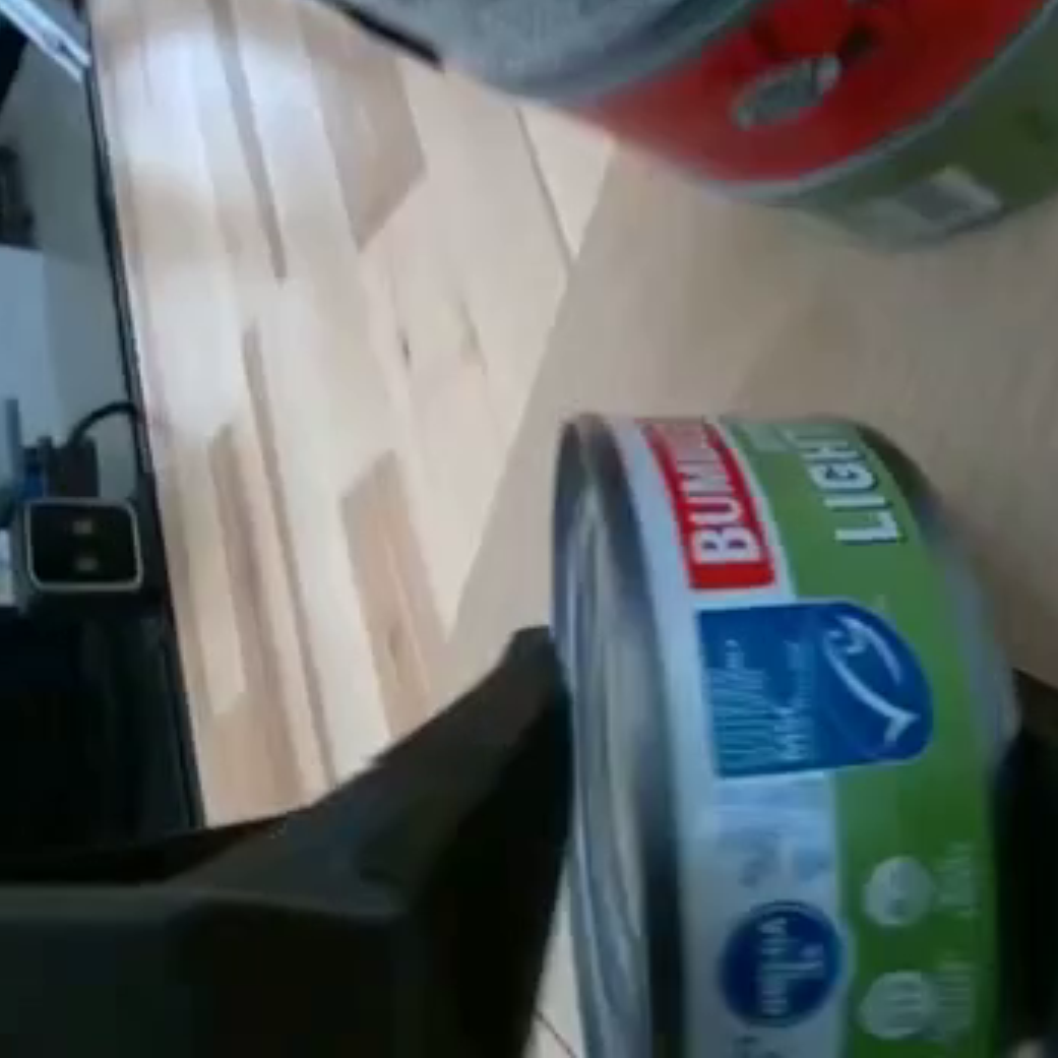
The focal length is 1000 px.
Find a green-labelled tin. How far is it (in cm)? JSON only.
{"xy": [785, 663], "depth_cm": 8.0}
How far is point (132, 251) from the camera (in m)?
0.506
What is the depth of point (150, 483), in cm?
46.5
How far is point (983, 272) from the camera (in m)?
0.140
